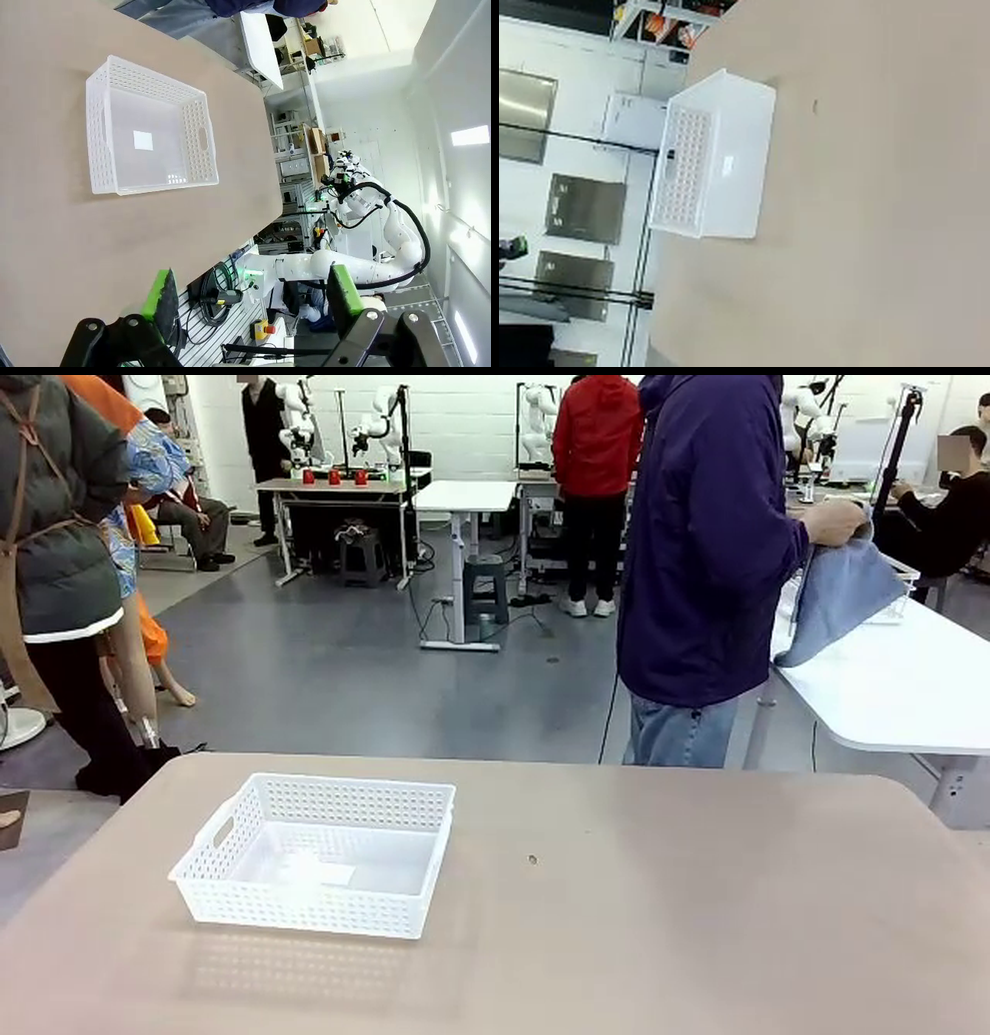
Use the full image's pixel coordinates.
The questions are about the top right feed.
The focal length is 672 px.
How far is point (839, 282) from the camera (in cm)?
59.9
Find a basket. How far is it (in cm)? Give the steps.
Position in the image: (717, 159)
Endpoints: (701, 237), (725, 72)
Size in the image = √((725 - 701)² + (237 - 72)²) = 167 px
Real size ≈ 19.8 cm
Distance from the camera = focal length · real size / size in the image = 672 · 19.8 / 167 = 79.7 cm
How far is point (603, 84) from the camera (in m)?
4.474
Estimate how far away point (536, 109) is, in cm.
436.0
